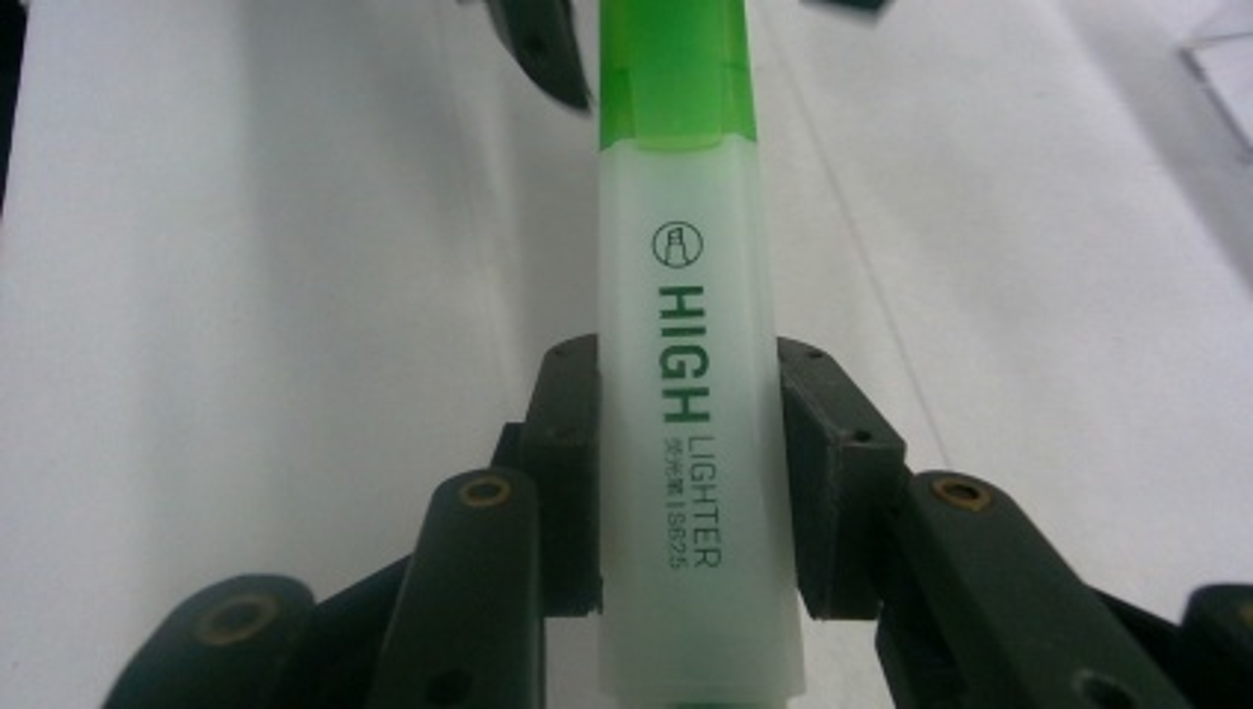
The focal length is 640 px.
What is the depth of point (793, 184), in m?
0.17
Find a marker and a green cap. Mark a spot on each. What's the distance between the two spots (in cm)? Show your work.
Marker: pixel (698, 568), depth ≈ 7.1 cm
Green cap: pixel (675, 84), depth ≈ 8.1 cm
Offset across the image ≈ 5.8 cm
Depth offset = 8.1 - 7.1 = 1.0 cm
Straight-line distance = sqrt(offset across the image^2 + depth offset^2) = sqrt(5.8^2 + 1.0^2) = 5.9 cm
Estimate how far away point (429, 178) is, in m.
0.16
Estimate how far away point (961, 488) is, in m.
0.07
